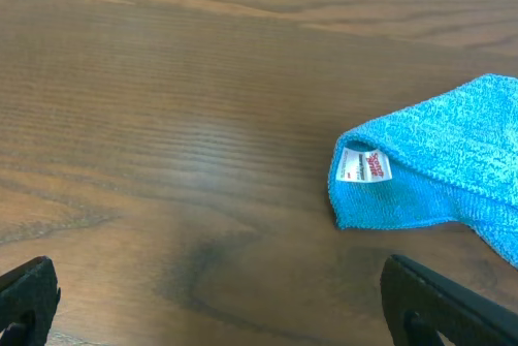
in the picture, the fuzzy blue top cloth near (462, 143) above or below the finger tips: above
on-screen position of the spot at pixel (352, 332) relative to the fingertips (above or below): below
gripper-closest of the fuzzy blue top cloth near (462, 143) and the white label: the white label
